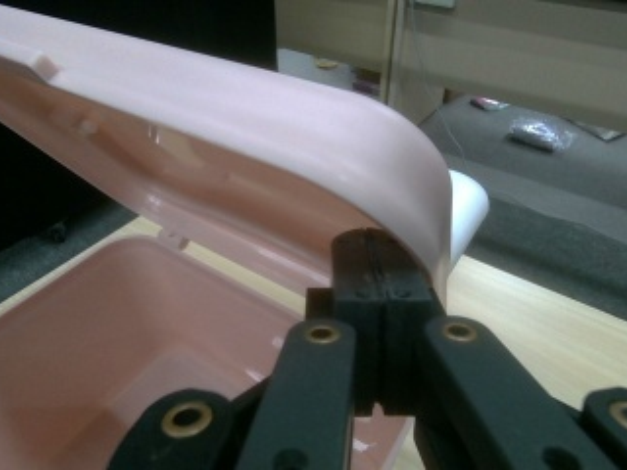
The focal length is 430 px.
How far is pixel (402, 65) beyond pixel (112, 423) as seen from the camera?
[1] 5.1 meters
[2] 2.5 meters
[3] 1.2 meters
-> [3] 1.2 meters
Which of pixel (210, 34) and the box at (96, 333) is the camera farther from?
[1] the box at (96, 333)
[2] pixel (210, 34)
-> [2] pixel (210, 34)
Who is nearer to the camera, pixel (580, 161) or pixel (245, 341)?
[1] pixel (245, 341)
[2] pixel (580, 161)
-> [1] pixel (245, 341)
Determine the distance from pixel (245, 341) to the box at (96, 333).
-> 0.1 meters
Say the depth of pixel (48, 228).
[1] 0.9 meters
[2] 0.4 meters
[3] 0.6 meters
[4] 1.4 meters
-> [4] 1.4 meters
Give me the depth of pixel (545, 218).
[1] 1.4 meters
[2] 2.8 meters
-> [1] 1.4 meters
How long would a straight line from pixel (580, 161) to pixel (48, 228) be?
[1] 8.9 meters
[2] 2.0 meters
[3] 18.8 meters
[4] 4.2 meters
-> [2] 2.0 meters
